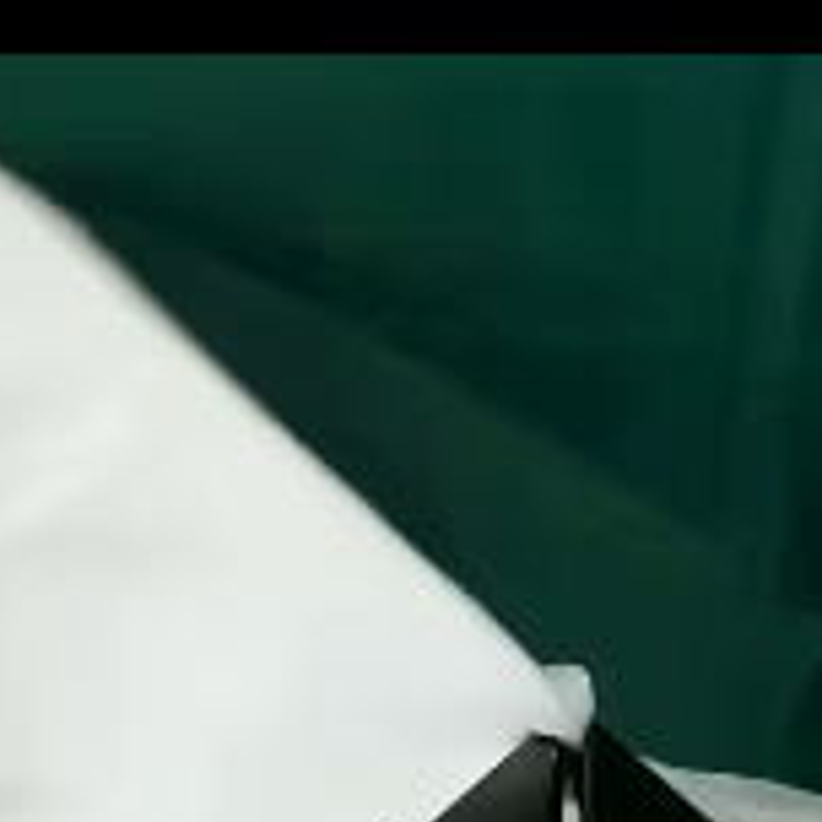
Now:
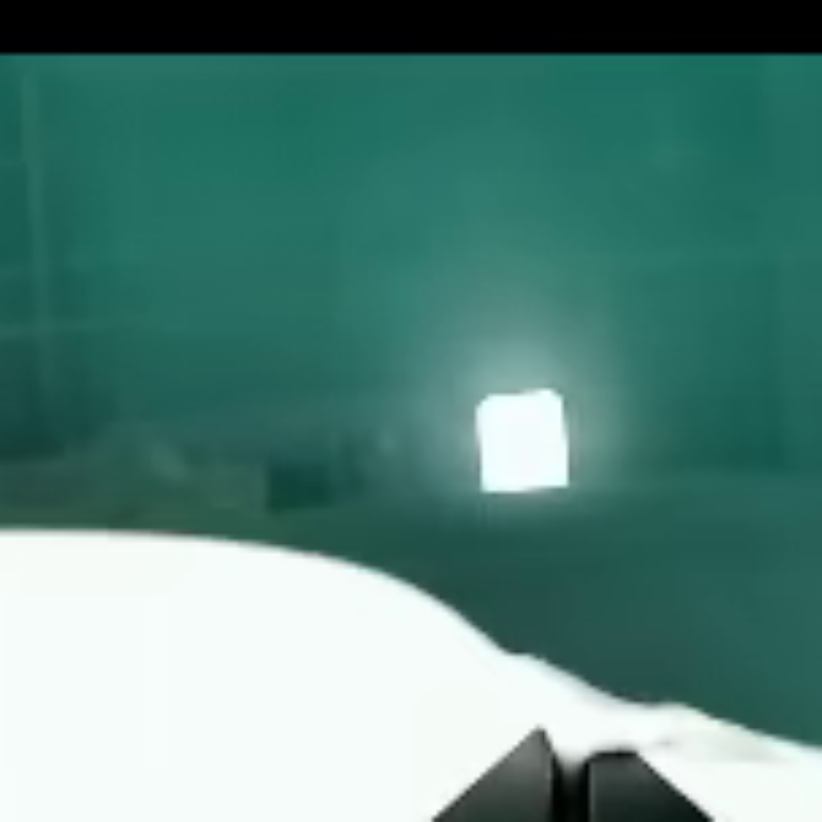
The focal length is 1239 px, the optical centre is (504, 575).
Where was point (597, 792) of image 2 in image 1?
on the gripper
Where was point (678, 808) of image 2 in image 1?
on the gripper
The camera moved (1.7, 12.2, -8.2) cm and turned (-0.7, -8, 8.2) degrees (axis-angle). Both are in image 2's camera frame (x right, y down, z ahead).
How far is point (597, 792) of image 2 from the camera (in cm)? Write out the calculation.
Match in image 1: it moves with the camera, so can't triangulate
Depth ~ 14.5 cm
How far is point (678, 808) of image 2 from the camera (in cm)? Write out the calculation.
Match in image 1: it moves with the camera, so can't triangulate
Depth ~ 13.7 cm
